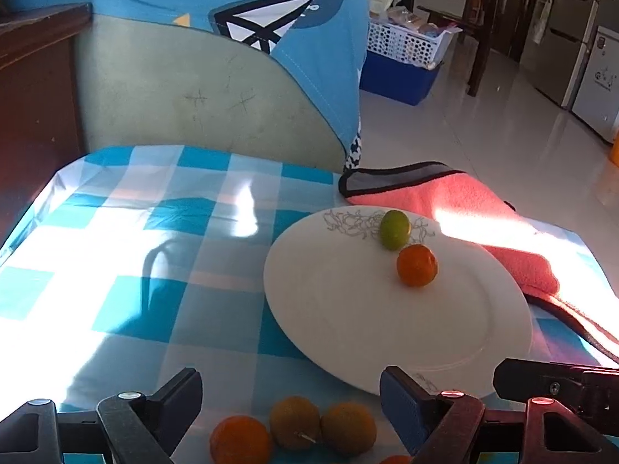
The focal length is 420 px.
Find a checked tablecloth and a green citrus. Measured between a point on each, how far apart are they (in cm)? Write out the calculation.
Checked tablecloth: pixel (82, 247), depth ~ 31.5 cm
Green citrus: pixel (395, 229), depth ~ 33.2 cm
Gap in the image plane ~ 26.1 cm
Depth gap = 33.2 - 31.5 = 1.7 cm
Distance = sqrt(gap in the image plane**2 + depth gap**2) = sqrt(26.1**2 + 1.7**2) = 26.2 cm
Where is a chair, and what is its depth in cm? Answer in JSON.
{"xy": [204, 97], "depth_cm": 40.9}
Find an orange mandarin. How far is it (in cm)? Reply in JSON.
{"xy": [417, 266], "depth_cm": 30.0}
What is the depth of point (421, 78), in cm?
158.6
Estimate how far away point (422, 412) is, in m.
0.10
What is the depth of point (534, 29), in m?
2.69
